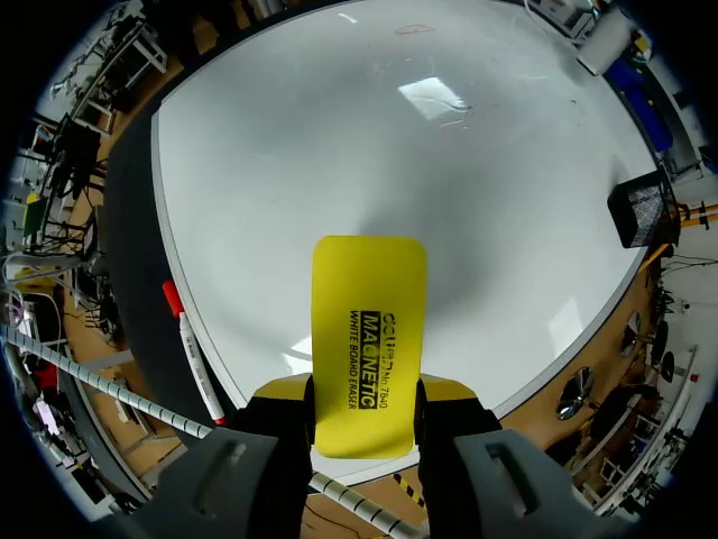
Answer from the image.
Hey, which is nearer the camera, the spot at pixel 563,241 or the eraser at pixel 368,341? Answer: The eraser at pixel 368,341
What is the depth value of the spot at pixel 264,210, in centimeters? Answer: Roughly 18.1 cm
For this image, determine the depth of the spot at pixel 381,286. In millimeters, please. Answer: Roughly 91 mm
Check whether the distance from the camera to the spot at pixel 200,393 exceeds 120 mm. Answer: Yes
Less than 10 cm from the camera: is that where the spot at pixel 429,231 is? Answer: No
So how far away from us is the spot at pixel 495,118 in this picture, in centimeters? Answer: Roughly 17.4 cm
